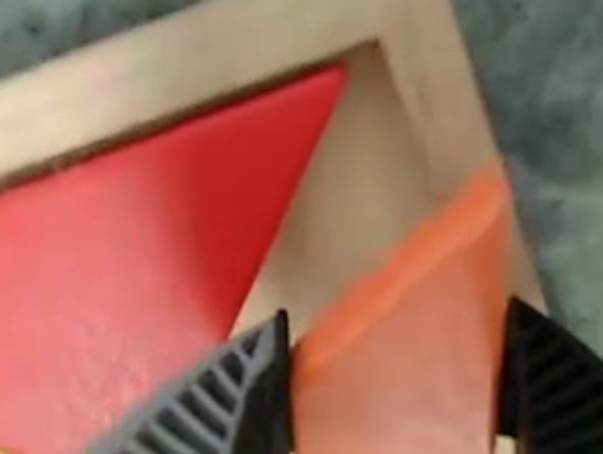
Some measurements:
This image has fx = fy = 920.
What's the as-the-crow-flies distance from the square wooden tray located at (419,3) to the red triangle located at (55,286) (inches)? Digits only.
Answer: 2.2
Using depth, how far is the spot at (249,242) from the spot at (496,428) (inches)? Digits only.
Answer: 1.5
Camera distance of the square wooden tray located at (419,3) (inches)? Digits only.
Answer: 3.7
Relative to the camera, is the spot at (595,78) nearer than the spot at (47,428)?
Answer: Yes
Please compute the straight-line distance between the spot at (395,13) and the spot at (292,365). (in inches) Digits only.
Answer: 1.7
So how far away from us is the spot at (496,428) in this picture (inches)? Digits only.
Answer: 4.3
